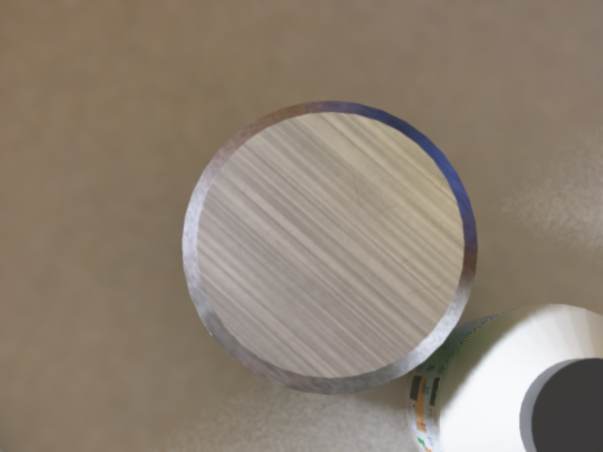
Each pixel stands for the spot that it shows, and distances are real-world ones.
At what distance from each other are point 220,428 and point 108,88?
12.7 centimetres

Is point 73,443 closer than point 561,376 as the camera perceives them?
No

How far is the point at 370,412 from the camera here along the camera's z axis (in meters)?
0.359

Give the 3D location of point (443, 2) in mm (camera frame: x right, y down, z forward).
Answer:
(52, -82, 378)

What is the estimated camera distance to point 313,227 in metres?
0.256

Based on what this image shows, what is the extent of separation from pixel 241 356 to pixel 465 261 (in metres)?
0.060

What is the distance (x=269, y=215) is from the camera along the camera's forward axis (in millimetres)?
257

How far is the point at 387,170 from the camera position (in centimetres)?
25.8

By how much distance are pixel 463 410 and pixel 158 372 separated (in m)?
0.134

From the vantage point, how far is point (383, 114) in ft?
0.863

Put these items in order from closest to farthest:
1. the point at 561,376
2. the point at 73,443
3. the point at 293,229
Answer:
the point at 561,376, the point at 293,229, the point at 73,443

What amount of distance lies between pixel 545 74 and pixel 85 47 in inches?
6.57

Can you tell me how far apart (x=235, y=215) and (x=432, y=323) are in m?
0.055

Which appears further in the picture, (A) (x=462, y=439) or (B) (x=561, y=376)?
(A) (x=462, y=439)

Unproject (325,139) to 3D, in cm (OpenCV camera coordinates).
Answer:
(0.6, -2.2, 25.9)

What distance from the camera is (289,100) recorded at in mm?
373

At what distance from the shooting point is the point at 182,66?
1.230 ft

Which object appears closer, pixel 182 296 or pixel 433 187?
pixel 433 187

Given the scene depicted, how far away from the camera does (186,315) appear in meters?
0.363

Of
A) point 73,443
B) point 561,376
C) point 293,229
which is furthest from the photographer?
point 73,443

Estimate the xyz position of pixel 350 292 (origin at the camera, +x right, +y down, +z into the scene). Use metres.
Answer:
(0.012, 0.016, 0.254)

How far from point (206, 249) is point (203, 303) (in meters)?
0.013

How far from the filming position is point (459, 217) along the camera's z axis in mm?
257
